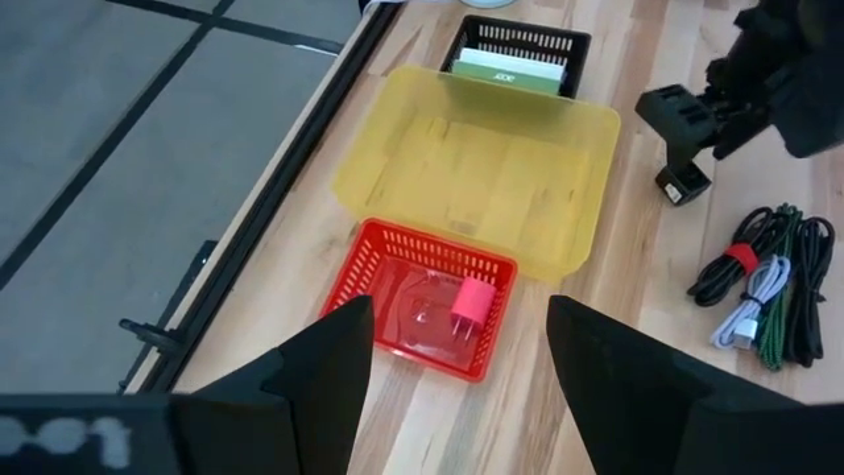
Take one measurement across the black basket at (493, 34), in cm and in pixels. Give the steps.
True size ≈ 15.8 cm
Edges: (455, 39), (584, 66)
Apparent size = √((584 − 455)² + (66 − 39)²) = 132 px
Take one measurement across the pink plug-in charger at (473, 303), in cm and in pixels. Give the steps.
True size ≈ 4.6 cm
Edges: (464, 326), (482, 281)
Apparent size = √((482 − 464)² + (326 − 281)²) = 48 px
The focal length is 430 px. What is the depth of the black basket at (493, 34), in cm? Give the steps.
Distance = focal length × true size ÷ apparent size = 430 × 15.8 ÷ 132 = 51.5 cm
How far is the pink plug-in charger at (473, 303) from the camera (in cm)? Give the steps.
Distance = focal length × true size ÷ apparent size = 430 × 4.6 ÷ 48 = 41.2 cm
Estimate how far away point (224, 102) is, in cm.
168.3
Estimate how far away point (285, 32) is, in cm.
184.3
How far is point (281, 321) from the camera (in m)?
0.438
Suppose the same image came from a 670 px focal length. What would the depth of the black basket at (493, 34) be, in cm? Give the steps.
Distance = focal length × true size ÷ apparent size = 670 × 15.8 ÷ 132 = 80.2 cm
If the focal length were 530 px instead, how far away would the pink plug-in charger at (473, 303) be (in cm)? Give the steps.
Distance = focal length × true size ÷ apparent size = 530 × 4.6 ÷ 48 = 50.8 cm
